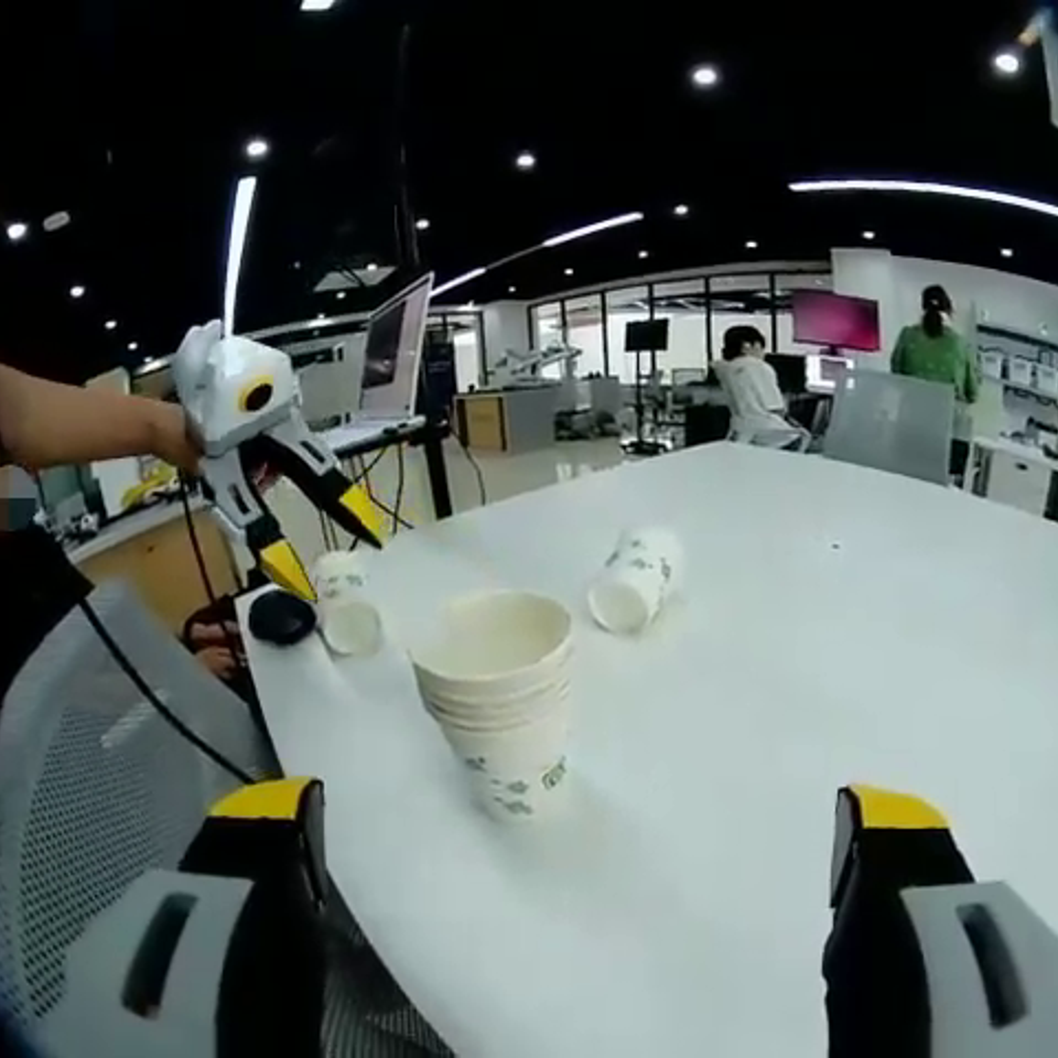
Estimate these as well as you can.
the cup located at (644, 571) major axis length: 9.9 cm
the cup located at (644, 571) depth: 37.2 cm
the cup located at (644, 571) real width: 5.8 cm
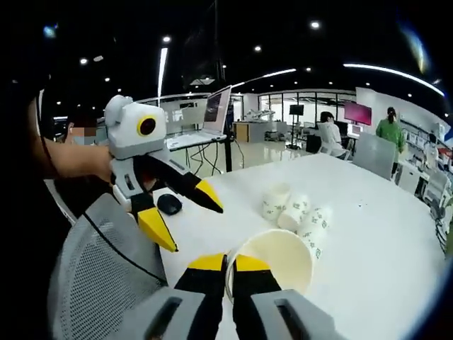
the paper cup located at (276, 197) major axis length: 9.9 cm
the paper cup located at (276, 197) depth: 32.8 cm
